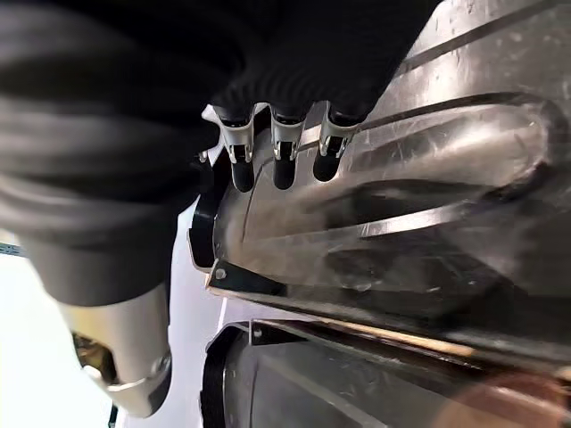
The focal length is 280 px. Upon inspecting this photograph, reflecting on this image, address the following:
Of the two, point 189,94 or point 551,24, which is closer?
point 189,94

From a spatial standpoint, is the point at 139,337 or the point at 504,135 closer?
the point at 139,337

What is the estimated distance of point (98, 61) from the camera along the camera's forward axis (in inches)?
1.77

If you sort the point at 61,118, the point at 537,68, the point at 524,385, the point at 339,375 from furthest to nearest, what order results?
the point at 339,375, the point at 537,68, the point at 524,385, the point at 61,118

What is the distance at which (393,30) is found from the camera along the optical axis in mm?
67

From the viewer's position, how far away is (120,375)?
81mm

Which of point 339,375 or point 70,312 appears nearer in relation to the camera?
point 70,312

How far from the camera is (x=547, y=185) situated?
0.277ft

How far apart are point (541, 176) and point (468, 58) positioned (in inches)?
2.19

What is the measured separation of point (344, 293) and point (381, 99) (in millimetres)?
96

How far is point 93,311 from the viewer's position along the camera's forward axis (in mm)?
65

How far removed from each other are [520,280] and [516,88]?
0.214 feet

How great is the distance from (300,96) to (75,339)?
0.087 m

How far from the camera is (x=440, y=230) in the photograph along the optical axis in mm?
105

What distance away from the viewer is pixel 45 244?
0.056 metres

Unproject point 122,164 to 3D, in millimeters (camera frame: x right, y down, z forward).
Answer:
(-29, -12, 54)

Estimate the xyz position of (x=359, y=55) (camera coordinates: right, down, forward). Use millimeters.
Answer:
(22, -43, 71)

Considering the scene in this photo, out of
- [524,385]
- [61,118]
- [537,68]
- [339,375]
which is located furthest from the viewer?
[339,375]

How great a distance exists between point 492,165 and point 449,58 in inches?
2.01

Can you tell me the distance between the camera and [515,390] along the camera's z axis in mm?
72

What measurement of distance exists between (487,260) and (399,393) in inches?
2.09

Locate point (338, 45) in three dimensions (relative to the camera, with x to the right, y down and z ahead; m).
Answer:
(0.016, -0.043, 0.067)

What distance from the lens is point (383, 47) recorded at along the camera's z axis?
70 mm
